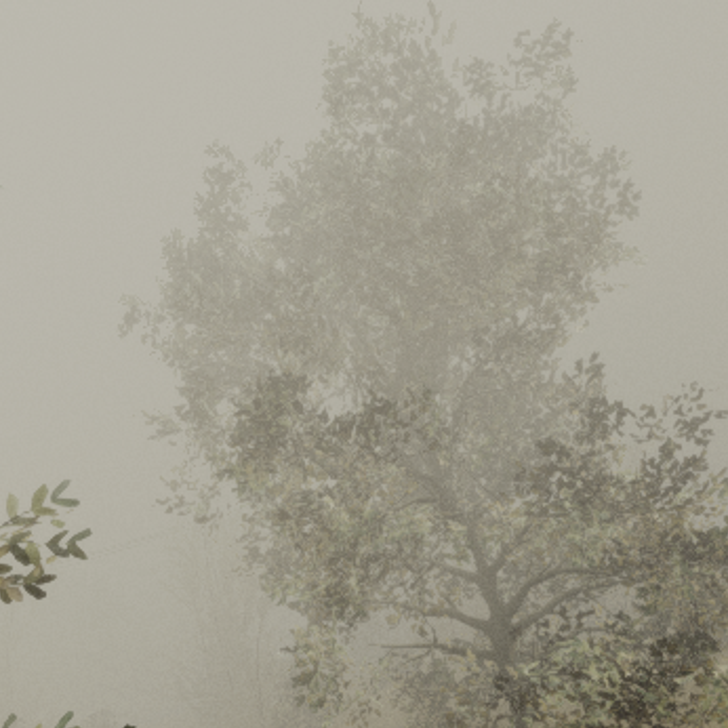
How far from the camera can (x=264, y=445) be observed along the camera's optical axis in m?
10.9

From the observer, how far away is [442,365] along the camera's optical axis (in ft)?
59.6

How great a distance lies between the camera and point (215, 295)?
14.6 m

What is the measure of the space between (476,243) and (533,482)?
441cm

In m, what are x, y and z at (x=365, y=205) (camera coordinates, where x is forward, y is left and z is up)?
(13.96, 0.07, 3.07)

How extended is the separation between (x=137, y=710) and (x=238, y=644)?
33.6 m

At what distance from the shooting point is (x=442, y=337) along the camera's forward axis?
16513mm

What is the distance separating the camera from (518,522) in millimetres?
12840

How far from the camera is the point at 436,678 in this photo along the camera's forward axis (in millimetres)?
16779

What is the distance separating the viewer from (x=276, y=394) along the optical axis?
10.2 meters

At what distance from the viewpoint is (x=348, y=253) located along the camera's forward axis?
13708mm

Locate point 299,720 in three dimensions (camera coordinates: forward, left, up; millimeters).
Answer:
(24638, 2577, -13963)

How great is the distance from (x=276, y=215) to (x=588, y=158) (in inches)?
263

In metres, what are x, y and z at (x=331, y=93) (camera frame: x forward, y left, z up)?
(12.71, 0.67, 4.73)

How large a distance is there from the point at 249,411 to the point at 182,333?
578 centimetres
